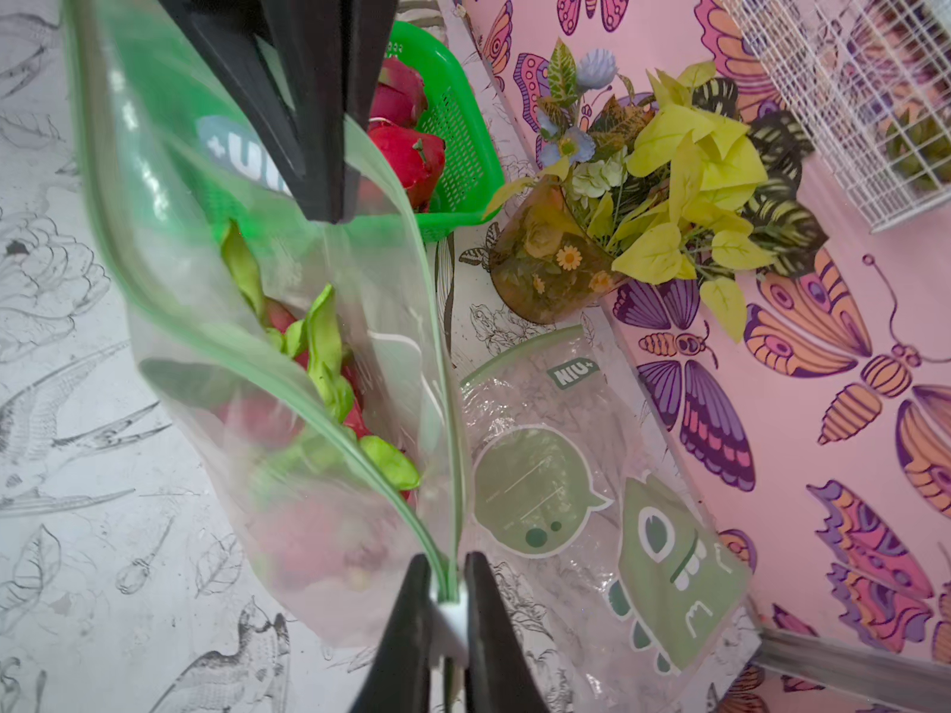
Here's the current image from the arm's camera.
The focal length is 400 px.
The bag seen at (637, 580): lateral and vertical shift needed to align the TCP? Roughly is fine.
right: 158 millimeters; down: 223 millimeters
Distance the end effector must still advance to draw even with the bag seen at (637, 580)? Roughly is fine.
about 158 millimeters
